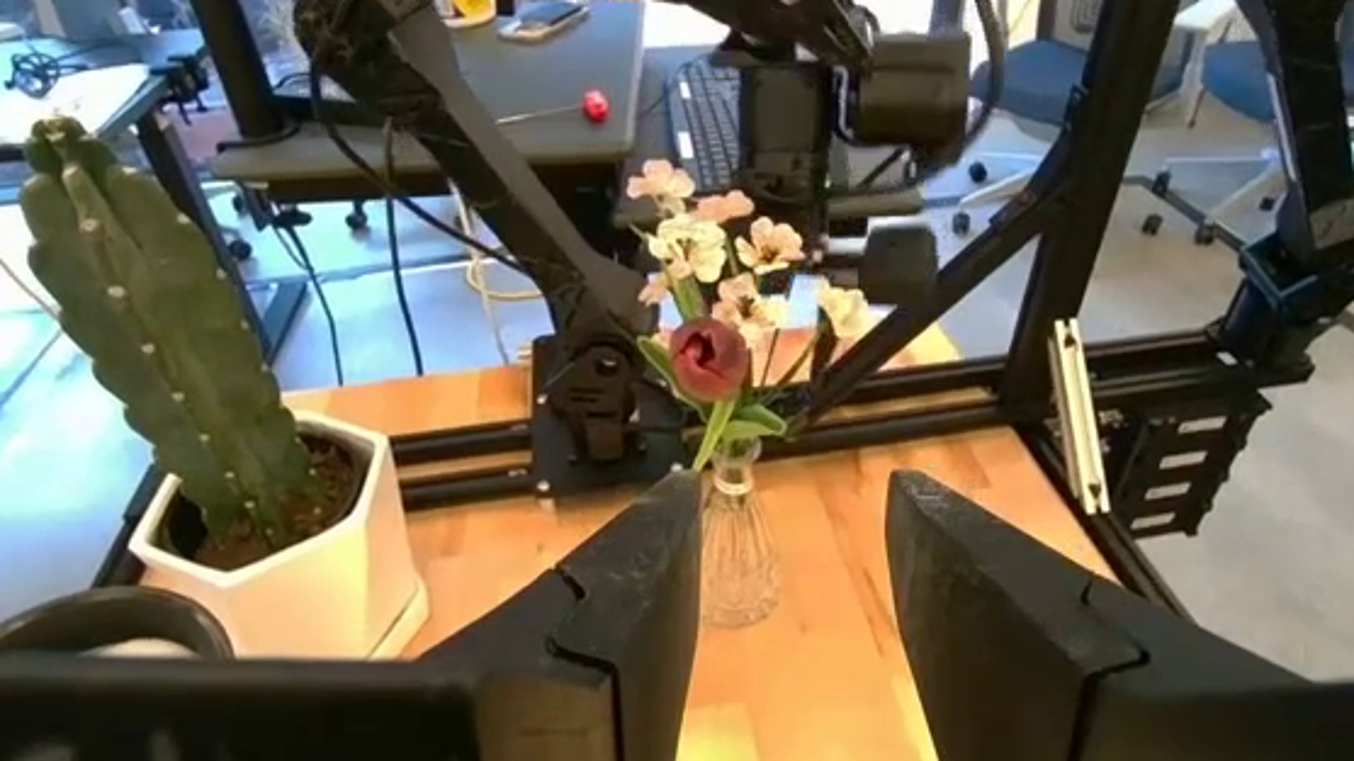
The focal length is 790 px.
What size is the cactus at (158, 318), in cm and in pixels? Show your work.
Physical span ≈ 22.3 cm
Edge pixels: (31, 133), (285, 504)
Apparent span = sqrt((285 - 31)^2 + (504 - 133)^2) = 450 px
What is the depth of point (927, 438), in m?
0.70
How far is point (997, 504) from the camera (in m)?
0.64
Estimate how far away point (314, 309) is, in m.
2.45
